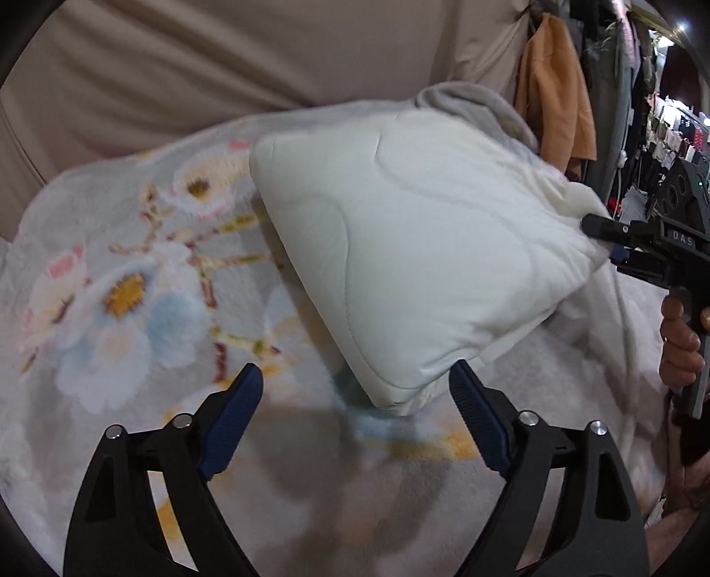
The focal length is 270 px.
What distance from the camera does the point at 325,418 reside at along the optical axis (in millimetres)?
160

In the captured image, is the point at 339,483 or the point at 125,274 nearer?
the point at 339,483

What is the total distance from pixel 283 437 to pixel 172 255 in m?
0.235

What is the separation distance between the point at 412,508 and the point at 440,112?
0.693 m

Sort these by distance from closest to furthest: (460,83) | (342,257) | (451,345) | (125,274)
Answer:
(451,345)
(342,257)
(125,274)
(460,83)

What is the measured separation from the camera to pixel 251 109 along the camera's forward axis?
44.8 centimetres

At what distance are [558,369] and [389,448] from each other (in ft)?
0.513

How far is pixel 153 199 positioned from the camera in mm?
309

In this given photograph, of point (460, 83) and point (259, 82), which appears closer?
point (259, 82)

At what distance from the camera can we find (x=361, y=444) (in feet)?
0.483

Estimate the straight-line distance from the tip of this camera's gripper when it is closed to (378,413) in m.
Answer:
0.055

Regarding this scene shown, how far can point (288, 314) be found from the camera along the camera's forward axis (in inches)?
8.51

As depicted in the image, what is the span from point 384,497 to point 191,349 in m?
0.177

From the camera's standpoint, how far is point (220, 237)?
281 millimetres

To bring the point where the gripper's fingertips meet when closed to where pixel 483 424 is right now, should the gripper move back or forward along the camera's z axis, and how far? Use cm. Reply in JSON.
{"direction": "back", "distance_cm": 5.4}

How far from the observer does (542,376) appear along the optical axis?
17.2 centimetres

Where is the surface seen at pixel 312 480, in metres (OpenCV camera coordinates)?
(-0.024, 0.112, 0.132)

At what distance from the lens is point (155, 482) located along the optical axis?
4.23 inches

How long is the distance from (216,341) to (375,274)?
0.142 metres

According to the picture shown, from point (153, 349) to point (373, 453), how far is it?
0.194m

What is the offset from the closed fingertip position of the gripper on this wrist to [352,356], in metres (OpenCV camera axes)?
(0.000, 0.000, 0.011)

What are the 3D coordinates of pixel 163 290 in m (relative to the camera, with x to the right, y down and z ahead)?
(-0.191, 0.000, 0.228)

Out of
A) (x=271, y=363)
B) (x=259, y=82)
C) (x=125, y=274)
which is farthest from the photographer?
(x=259, y=82)

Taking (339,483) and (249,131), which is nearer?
(339,483)

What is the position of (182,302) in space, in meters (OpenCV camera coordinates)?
(-0.159, 0.012, 0.220)

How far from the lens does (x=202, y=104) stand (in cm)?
37.8

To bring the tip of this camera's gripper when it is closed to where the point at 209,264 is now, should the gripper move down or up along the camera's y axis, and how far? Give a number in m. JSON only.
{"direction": "up", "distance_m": 0.061}
